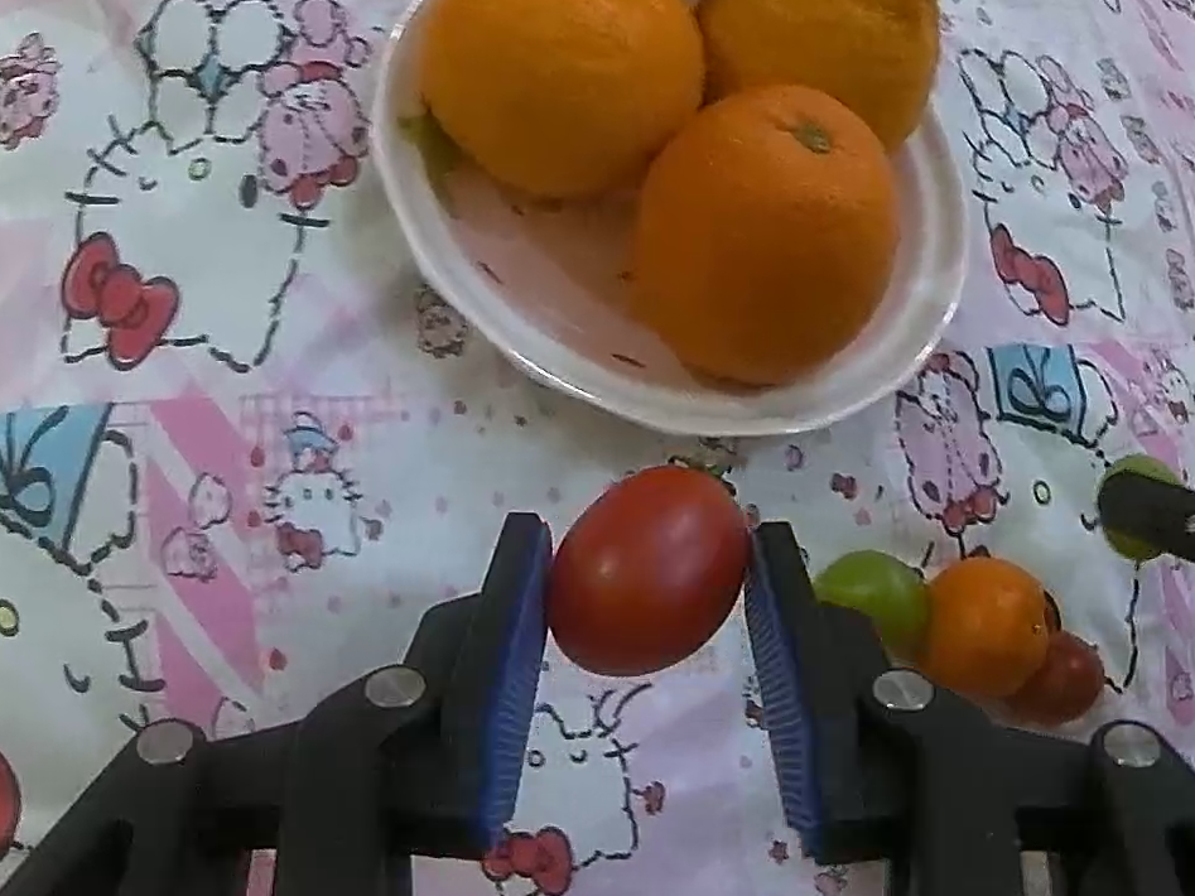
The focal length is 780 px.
With x set to the red tomato at [650, 569]'s center column, would img[:, :x] contain the green fruit at [867, 581]'s center?
Answer:
no
With the camera looking straight north, which compass direction, west or east, leads from the green fruit at [867, 581] toward the red tomato at [650, 569]?
Answer:
west
If pixel size alone were used to judge real size, would that method underestimate or overestimate the red tomato at [650, 569] relative to the green fruit at [867, 581]?
Answer:
overestimate
